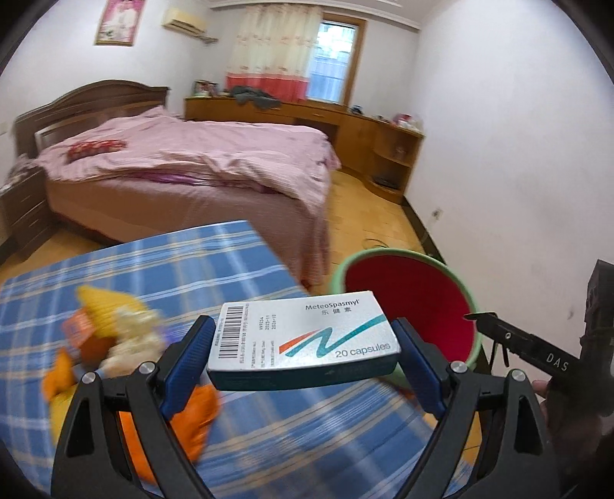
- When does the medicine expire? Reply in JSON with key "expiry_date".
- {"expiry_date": "can't tell from the photo"}
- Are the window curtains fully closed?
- No, partly open
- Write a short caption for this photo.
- A gripper holds a box of capsules above a plaid-covered surface in a bedroom.
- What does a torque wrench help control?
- How tightly a bolt is turned
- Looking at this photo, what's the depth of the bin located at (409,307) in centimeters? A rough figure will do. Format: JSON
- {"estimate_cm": 41}
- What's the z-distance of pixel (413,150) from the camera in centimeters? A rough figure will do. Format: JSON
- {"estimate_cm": 210}
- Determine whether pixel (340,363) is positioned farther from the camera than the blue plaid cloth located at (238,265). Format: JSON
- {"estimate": false}
